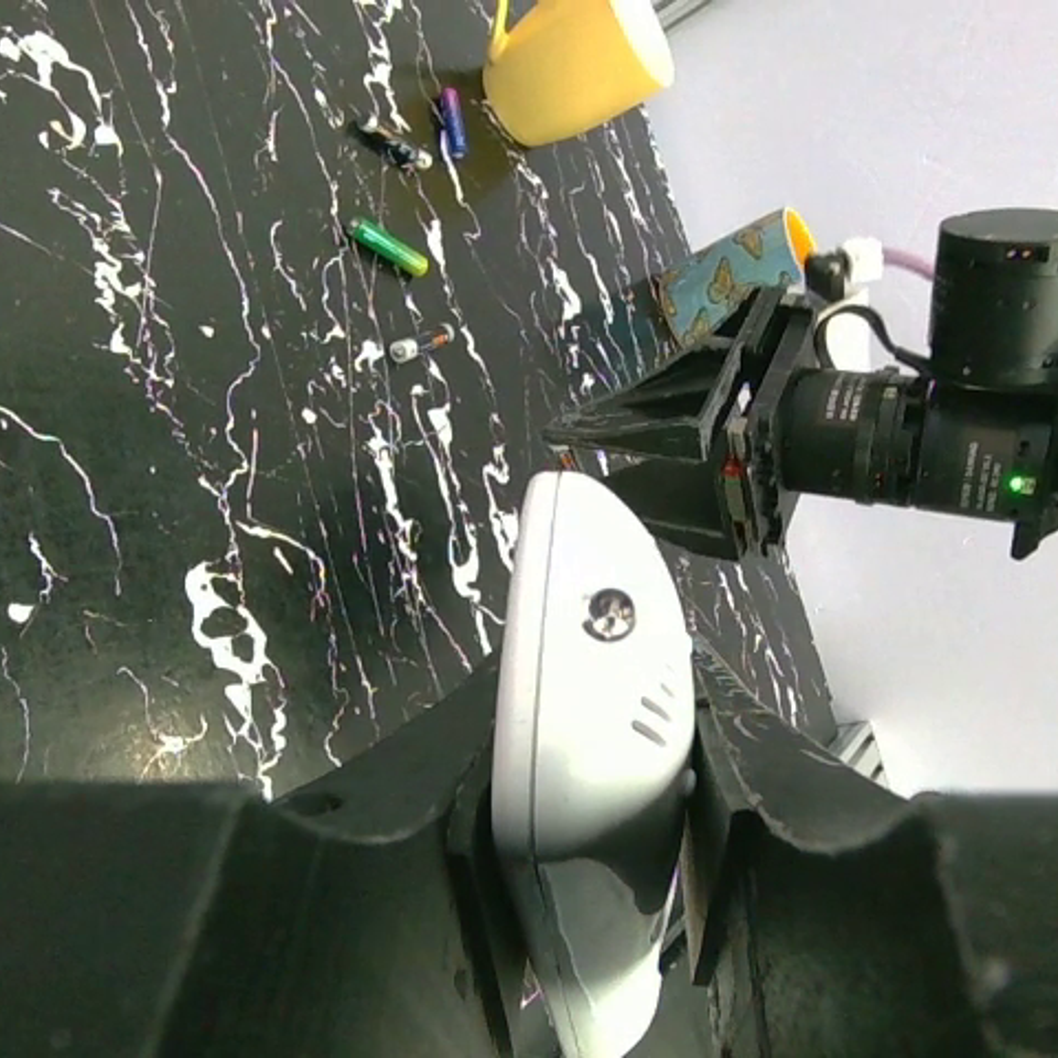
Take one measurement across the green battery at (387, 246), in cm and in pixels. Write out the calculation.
Real size: about 4.3 cm
Endpoints: (351, 223), (427, 272)
Size in the image = sqrt((427 - 351)^2 + (272 - 223)^2) = 90 px
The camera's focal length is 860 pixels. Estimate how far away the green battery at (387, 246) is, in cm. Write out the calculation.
Depth = focal length * real size / size in the image = 860 * 4.3 / 90 = 41.1 cm
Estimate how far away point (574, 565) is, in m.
0.090
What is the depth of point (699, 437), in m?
0.347
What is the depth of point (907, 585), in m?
0.802
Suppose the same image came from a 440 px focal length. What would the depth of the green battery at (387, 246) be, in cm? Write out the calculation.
Depth = focal length * real size / size in the image = 440 * 4.3 / 90 = 21.0 cm
